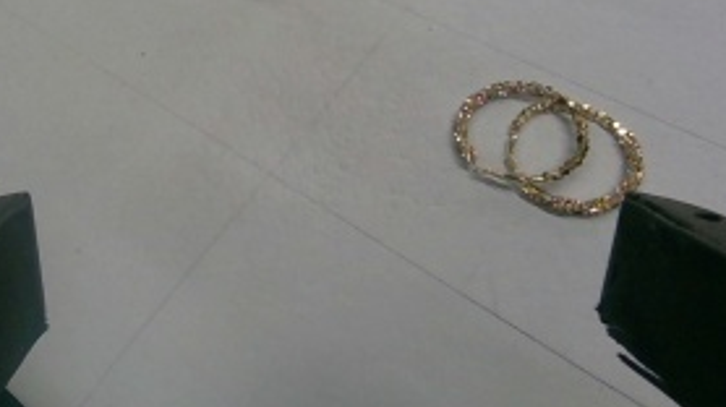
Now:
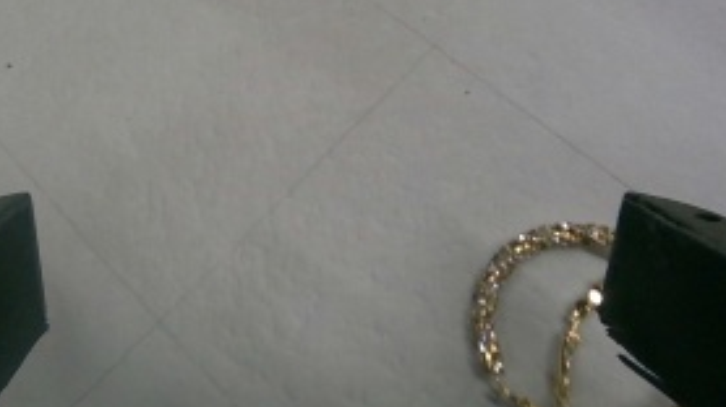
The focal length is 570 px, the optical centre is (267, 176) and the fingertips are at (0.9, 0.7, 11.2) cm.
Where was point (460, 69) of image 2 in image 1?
[424, 18]
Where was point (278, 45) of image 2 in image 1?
[312, 21]
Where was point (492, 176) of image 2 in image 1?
[452, 68]
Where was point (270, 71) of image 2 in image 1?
[310, 35]
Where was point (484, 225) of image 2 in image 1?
[452, 95]
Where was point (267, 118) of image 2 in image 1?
[314, 58]
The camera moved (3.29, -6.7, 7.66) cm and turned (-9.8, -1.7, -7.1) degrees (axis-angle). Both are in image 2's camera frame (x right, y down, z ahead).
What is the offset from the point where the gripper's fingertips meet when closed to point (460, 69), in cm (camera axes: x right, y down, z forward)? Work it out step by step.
In image 1: (424, 18)
Lens distortion: small
Without the rotation = (424, 18) rotated by (9.8, 1.7, 7.1) degrees = (479, -71)
Parallax in y = -71 − 69 = -140 px
Pixels from centre = -71 − 176 = -247 px
Depth = (focal length × move down − pixels from centre × move ahead) / parallax = (570 × (-6.7) − (-247) × 7.66) / (-140) = (-3819 − (-1892.02)) / (-140) = -1926.98 / (-140) = 13.8 cm
Right of the camera = (x − centre x) × depth / focal length = (460 − 267) × 13.8 / 570 = 4.7 cm
Down from the camera = (y − centre y) × depth / focal length = (69 − 176) × 13.8 / 570 = -2.6 cm
Offset = (right, down, depth) − fingertips = (4.7, -2.6, 13.8) − (0.9, 0.7, 11.2) = (3.8, -3.3, 2.6) cm
Would closing now pinch that exact spot? no
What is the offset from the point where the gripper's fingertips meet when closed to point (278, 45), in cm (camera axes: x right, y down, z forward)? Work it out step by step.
In image 1: (312, 21)
Lens distortion: small
Without the rotation = (312, 21) rotated by (9.8, 1.7, 7.1) degrees = (359, -82)
Parallax in y = -82 − 45 = -127 px
Pixels from centre = -82 − 176 = -258 px
Depth = (focal length × move down − pixels from centre × move ahead) / parallax = (570 × (-6.7) − (-258) × 7.66) / (-127) = (-3819 − (-1976.28)) / (-127) = -1842.72 / (-127) = 14.5 cm
Right of the camera = (x − centre x) × depth / focal length = (278 − 267) × 14.5 / 570 = 0.3 cm
Down from the camera = (y − centre y) × depth / focal length = (45 − 176) × 14.5 / 570 = -3.3 cm
Offset = (right, down, depth) − fingertips = (0.3, -3.3, 14.5) − (0.9, 0.7, 11.2) = (-0.6, -4.0, 3.3) cm
Would closing now pinch that exact spot? no
